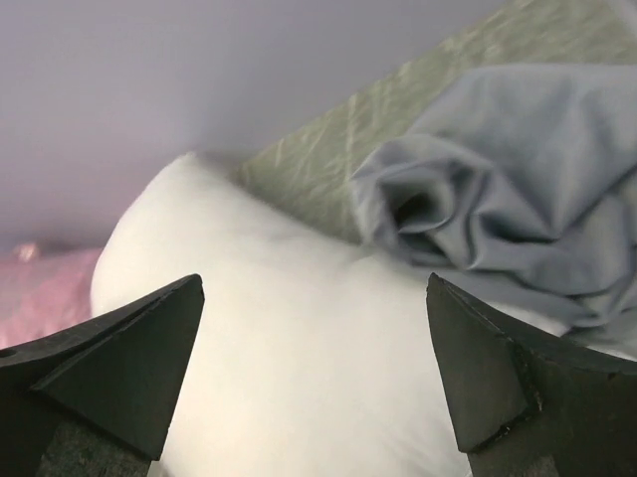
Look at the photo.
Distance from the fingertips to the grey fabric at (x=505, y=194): 244 mm.
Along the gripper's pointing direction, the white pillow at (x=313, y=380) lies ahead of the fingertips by 31 mm.
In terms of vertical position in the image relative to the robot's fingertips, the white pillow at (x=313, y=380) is further down.
